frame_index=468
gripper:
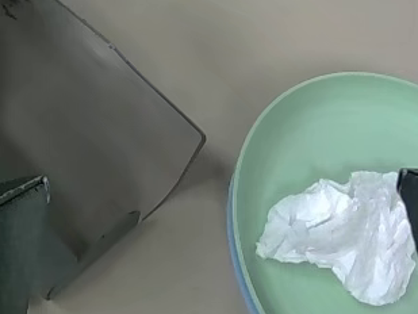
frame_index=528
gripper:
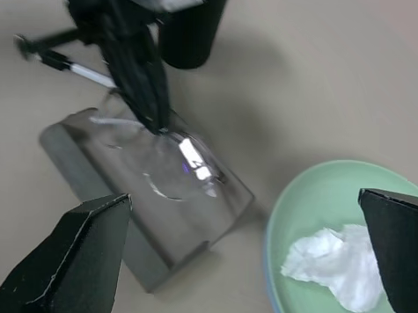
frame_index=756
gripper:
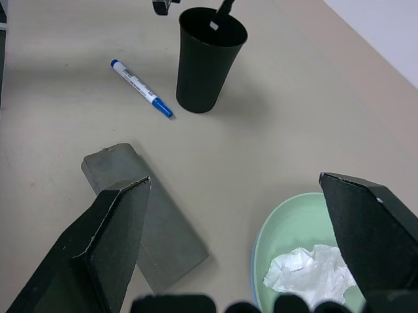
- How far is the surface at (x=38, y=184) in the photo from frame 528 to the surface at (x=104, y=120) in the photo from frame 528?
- 73 mm.
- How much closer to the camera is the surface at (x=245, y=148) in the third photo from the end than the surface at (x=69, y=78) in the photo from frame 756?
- 79 mm.
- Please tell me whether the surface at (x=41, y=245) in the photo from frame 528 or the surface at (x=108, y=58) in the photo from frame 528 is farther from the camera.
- The surface at (x=108, y=58) in the photo from frame 528.
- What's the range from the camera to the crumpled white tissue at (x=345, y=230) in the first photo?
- 280 mm.
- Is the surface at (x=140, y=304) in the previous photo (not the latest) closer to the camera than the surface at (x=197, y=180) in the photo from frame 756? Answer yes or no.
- Yes.
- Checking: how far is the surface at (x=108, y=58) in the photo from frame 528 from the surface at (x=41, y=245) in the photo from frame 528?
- 178 mm.
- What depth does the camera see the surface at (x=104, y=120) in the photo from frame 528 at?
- 285 mm.
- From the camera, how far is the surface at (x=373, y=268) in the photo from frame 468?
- 279 mm.
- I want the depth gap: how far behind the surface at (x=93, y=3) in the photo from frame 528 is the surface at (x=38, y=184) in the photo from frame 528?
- 69 mm.
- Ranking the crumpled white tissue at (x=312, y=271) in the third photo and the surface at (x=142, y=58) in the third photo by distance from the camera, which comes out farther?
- The surface at (x=142, y=58) in the third photo.
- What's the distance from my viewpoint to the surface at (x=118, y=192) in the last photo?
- 80 mm.
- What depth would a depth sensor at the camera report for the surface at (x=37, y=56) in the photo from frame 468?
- 279 mm.
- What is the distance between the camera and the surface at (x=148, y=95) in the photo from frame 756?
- 344 mm.
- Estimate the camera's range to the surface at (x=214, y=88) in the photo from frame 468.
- 320 mm.
